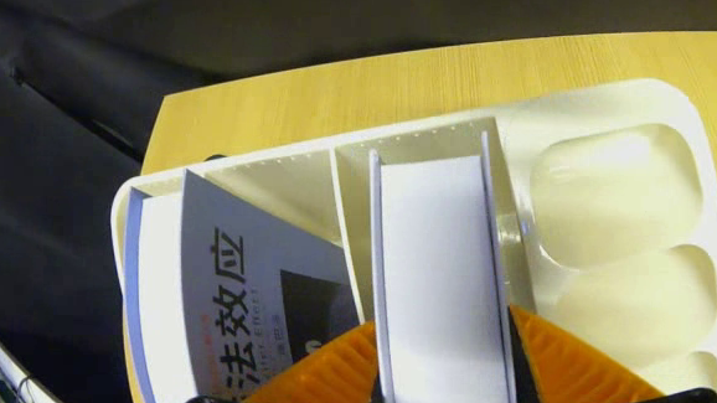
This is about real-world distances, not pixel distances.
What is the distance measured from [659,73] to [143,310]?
1.591ft

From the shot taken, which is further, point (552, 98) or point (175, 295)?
point (552, 98)

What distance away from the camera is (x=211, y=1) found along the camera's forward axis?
348mm

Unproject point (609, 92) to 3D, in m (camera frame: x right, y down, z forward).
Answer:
(0.115, -0.056, 0.148)

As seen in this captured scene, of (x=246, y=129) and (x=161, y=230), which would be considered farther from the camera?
(x=246, y=129)

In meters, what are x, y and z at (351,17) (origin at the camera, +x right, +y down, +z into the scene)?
(-0.015, -0.213, 0.368)

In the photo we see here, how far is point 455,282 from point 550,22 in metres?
0.375

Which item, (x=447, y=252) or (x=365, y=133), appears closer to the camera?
(x=447, y=252)

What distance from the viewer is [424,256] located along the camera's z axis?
0.410 ft

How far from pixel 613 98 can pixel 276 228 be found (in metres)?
0.174

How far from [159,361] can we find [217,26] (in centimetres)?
40.1

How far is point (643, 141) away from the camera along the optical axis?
6.10 inches

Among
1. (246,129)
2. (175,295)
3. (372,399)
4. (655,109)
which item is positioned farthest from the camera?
(246,129)

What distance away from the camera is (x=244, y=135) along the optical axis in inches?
17.83

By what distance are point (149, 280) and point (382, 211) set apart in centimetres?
9.1

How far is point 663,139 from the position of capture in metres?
0.149

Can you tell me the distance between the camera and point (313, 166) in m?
0.202

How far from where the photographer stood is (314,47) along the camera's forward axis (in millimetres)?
422

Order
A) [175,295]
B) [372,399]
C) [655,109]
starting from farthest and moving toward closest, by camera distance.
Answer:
1. [655,109]
2. [175,295]
3. [372,399]

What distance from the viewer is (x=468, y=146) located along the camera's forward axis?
0.185 metres

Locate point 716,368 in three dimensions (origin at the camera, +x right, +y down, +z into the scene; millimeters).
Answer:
(176, 114, 125)

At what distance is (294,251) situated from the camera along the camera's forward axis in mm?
195

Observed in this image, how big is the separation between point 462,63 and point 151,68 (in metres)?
0.428
